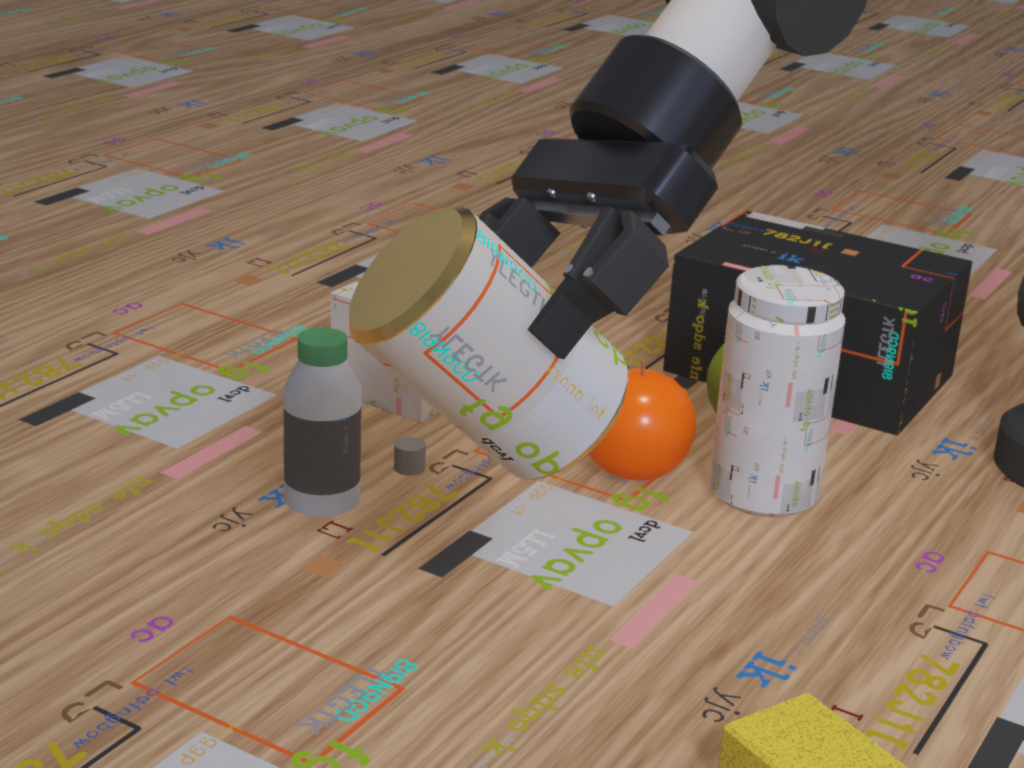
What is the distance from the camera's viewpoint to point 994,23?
2489 millimetres

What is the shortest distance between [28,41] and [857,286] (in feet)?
4.297

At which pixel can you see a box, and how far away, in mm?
(879, 310), 1135 mm

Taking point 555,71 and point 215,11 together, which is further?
point 215,11

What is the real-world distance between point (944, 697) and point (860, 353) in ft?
1.109

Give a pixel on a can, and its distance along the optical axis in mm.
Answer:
[483,347], 680 mm

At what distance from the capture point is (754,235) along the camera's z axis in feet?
4.097

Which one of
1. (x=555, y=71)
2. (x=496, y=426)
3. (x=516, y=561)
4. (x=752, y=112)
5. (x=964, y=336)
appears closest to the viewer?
(x=496, y=426)

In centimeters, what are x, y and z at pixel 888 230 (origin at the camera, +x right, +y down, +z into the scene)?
(36.1, -14.7, 157.2)

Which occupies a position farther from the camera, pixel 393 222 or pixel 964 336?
pixel 393 222

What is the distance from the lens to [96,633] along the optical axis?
2.909ft

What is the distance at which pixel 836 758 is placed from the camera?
0.758 meters

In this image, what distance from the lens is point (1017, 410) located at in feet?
3.695

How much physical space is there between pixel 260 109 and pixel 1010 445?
1032 mm

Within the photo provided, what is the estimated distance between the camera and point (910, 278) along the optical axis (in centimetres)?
118.0

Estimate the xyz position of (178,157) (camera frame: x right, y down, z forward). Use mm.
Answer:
(-339, -230, 1669)

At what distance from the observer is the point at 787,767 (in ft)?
2.461

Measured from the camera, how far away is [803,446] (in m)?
1.019

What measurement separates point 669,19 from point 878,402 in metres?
0.494
